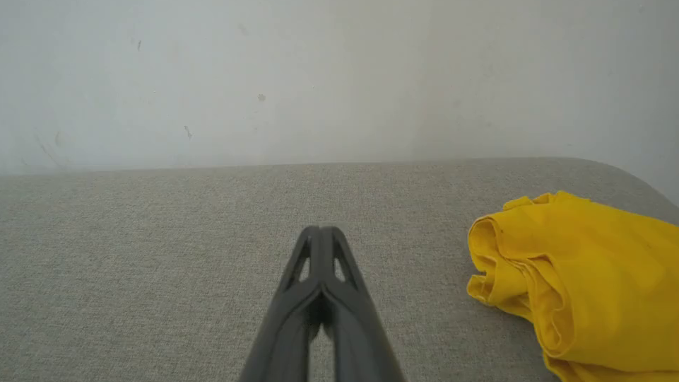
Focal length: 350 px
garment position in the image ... 636,298
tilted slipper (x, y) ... Not visible
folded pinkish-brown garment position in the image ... Folded pinkish-brown garment not visible
